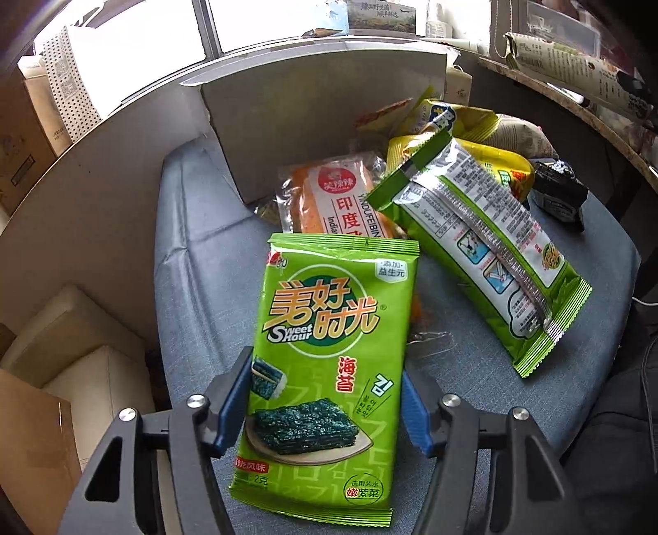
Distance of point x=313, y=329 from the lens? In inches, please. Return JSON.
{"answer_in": 4.2}
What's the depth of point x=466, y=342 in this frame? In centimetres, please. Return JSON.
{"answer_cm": 13.1}
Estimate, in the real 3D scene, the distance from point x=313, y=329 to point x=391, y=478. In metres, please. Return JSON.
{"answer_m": 0.074}
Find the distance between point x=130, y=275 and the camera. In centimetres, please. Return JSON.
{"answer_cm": 48.2}
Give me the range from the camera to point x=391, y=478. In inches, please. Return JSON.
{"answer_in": 3.1}
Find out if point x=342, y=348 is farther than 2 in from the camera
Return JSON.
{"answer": true}
